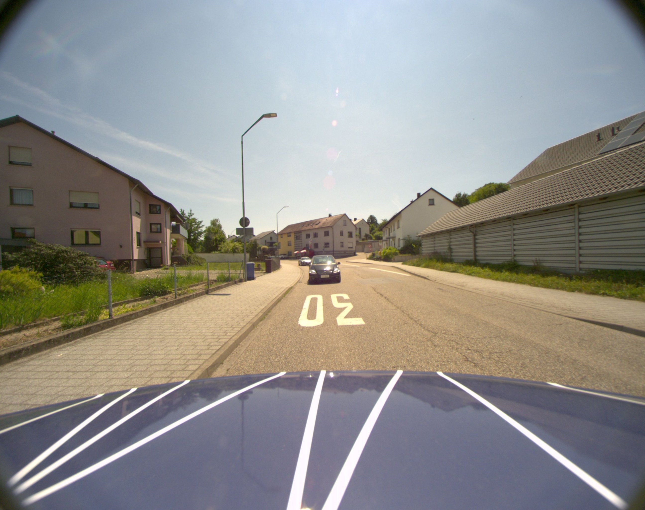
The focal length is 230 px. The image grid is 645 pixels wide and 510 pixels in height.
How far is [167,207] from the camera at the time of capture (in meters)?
24.7

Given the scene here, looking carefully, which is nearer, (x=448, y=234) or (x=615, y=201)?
(x=615, y=201)

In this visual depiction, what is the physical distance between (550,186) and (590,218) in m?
4.25

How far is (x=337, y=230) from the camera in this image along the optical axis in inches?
2148

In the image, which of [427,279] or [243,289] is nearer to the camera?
[243,289]

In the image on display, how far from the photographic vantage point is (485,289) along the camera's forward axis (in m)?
8.80

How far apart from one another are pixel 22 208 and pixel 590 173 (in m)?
32.8

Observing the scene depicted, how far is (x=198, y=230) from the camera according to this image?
5190 cm

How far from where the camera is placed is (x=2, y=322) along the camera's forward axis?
451cm

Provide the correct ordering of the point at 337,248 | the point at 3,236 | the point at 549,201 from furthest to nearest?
the point at 337,248 > the point at 3,236 > the point at 549,201

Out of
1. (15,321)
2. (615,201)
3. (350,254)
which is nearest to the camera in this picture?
(15,321)

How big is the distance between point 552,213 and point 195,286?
1554cm

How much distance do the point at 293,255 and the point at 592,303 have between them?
6165 cm

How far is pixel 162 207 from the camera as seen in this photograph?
23.0 metres

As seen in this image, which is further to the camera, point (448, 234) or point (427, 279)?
point (448, 234)

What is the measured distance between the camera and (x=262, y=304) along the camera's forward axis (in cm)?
746

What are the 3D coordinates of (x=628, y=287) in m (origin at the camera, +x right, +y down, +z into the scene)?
(8.42, 0.83, 6.26)

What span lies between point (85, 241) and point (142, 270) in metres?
5.27

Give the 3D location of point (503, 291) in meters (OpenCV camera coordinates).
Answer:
(6.45, 1.24, 8.14)

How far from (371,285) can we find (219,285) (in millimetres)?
7472

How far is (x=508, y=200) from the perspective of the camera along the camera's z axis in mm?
13171

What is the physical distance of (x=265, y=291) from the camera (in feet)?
33.0

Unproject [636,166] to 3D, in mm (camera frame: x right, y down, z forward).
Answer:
(10265, -2975, 7431)
